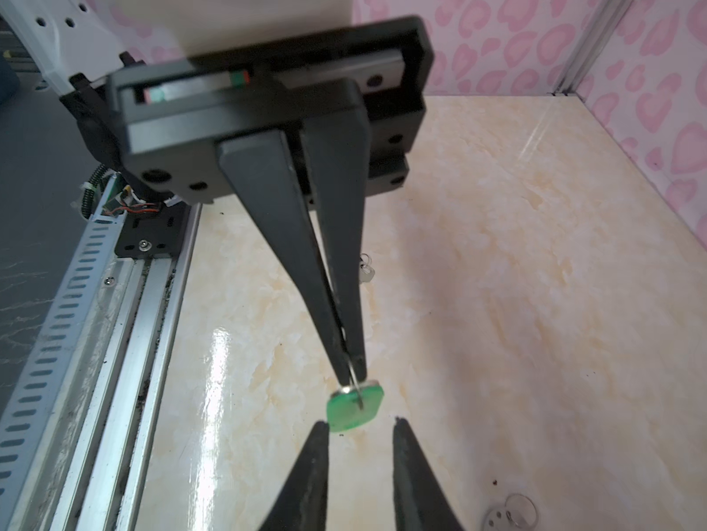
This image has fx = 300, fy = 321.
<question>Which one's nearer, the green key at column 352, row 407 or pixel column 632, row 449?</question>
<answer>the green key at column 352, row 407</answer>
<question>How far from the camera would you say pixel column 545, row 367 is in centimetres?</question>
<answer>31.6 centimetres</answer>
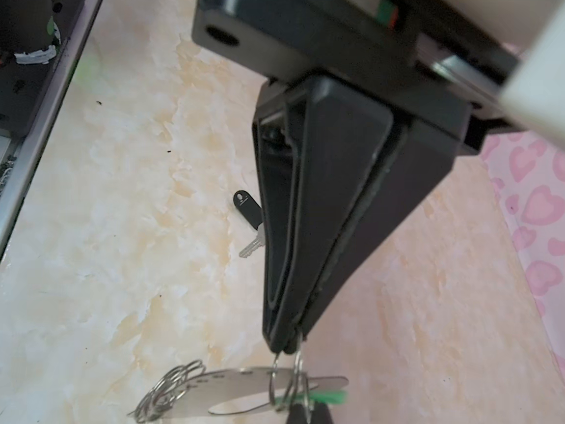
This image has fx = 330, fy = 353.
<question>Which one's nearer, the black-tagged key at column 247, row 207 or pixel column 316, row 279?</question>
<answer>pixel column 316, row 279</answer>
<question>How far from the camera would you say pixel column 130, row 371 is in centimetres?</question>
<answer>25.1 centimetres</answer>
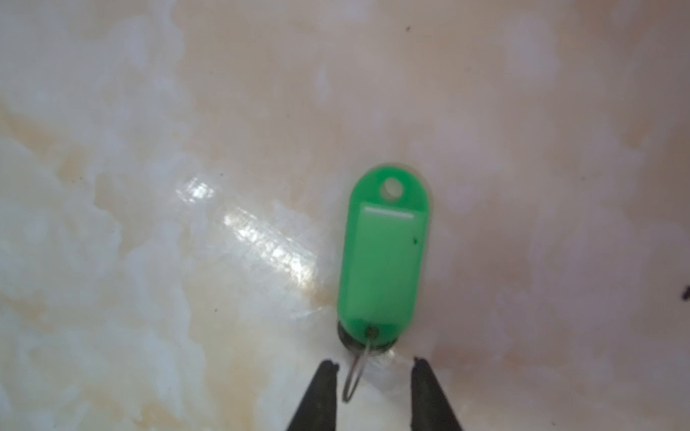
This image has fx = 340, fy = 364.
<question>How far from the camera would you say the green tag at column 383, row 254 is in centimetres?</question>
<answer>9.6 centimetres</answer>
